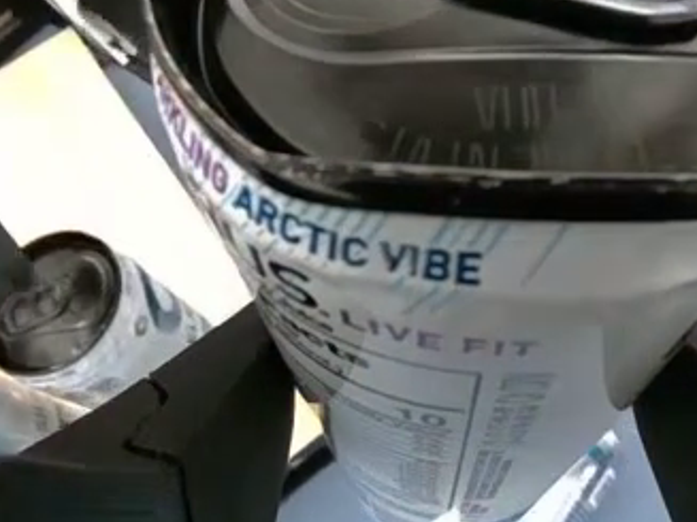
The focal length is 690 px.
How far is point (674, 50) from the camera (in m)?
0.06
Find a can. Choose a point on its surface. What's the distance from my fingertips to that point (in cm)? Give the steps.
Where the fingertips would meet: at (463, 325), depth ≈ 11.0 cm
Can: at (82, 333), depth ≈ 24.1 cm
Ahead = object depth − fingertip depth = 24.1 − 11.0 = 13.1 cm
Right of the fingertips ≈ -12.1 cm
Down from the fingertips ≈ 2.6 cm
Distance = √(ahead² + right² + down²) = √(13.1² + (-12.1)² + 2.6²) = 18.0 cm
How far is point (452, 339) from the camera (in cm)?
6.6
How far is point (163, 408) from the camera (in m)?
0.07
